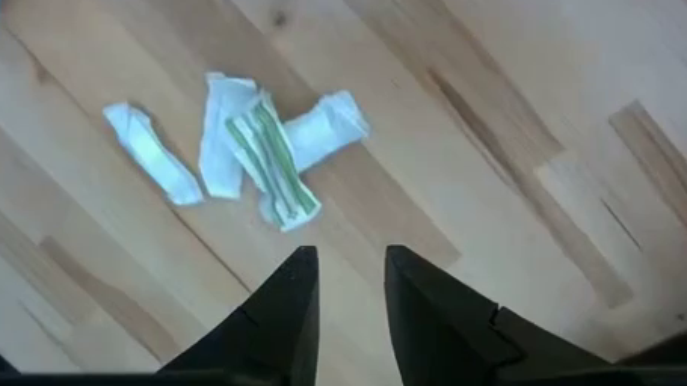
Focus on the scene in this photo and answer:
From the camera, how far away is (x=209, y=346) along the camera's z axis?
6.4 centimetres

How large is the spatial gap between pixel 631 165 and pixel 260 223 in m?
0.154

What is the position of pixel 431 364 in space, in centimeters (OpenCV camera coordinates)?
(1.5, 2.9, 8.3)

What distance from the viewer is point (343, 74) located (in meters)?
0.196

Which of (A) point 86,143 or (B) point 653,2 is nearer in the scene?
(B) point 653,2

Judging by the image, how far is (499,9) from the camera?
0.177 meters

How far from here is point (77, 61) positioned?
21.4 cm

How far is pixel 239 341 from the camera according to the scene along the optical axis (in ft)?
0.215

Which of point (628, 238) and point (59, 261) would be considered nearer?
point (628, 238)

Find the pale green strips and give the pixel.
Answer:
(261, 151)

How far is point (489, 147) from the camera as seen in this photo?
19.6 cm

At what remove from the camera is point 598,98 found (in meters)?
0.182

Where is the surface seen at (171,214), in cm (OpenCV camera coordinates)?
(-8.4, 1.1, 23.7)

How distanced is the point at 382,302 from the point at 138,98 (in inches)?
5.74

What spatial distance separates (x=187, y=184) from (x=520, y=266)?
151mm

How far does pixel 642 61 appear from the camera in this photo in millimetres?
175

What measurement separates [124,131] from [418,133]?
0.425 feet

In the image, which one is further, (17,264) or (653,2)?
(17,264)
